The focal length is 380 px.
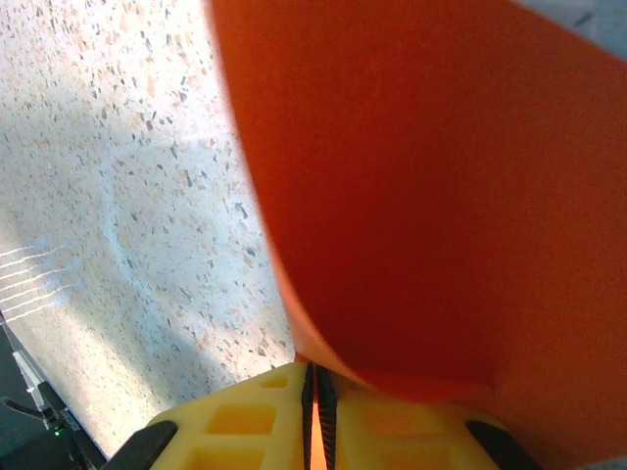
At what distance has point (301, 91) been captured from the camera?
0.069 metres

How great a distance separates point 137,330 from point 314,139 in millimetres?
148

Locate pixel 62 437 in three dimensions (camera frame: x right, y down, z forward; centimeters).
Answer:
(-27.2, 21.3, 40.8)

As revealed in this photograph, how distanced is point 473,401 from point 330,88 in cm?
5.9

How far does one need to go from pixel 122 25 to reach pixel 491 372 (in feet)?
0.386

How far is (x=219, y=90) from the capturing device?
0.275ft

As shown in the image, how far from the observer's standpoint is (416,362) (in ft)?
0.235

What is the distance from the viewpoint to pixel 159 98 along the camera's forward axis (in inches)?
3.96

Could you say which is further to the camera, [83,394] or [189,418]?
[83,394]

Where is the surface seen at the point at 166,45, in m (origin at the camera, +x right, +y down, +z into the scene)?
(-0.036, -0.046, 0.091)

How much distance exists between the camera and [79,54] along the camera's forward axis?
0.122 metres

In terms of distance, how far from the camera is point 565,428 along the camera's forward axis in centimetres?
5.8

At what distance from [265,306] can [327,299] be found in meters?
0.026

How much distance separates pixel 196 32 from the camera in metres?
0.082

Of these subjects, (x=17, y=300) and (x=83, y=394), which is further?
(x=17, y=300)

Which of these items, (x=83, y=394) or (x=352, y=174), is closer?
(x=352, y=174)

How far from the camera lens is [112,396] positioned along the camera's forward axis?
10.24 inches
